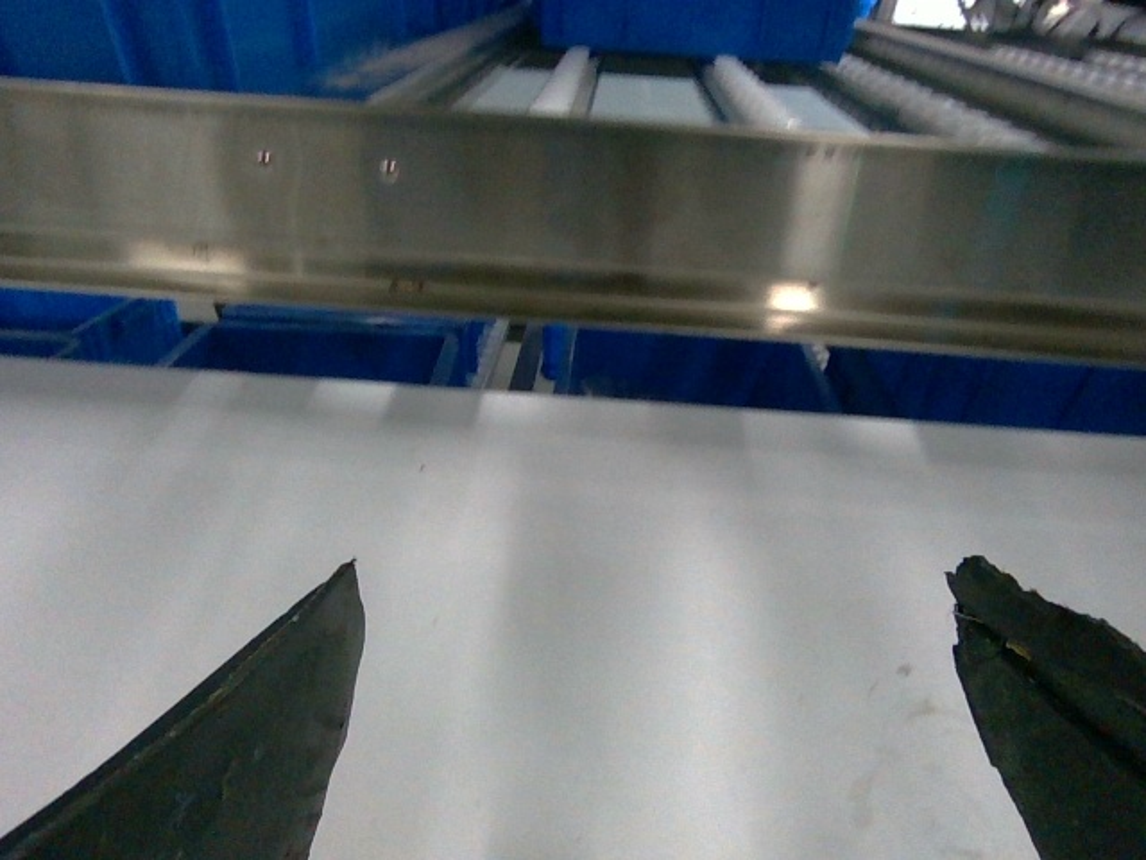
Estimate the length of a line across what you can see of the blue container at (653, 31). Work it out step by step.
True size ≈ 33.0 cm
Edges: (541, 31), (851, 31)
Apparent size = 851 - 541 = 310 px
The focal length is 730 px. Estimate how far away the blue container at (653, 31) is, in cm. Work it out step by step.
Depth = focal length * true size / apparent size = 730 * 33.0 / 310 = 77.7 cm
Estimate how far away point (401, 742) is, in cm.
28.9
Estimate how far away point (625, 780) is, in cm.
28.2
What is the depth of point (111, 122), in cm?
31.8
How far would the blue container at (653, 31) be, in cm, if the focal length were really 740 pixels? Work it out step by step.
Depth = focal length * true size / apparent size = 740 * 33.0 / 310 = 78.8 cm
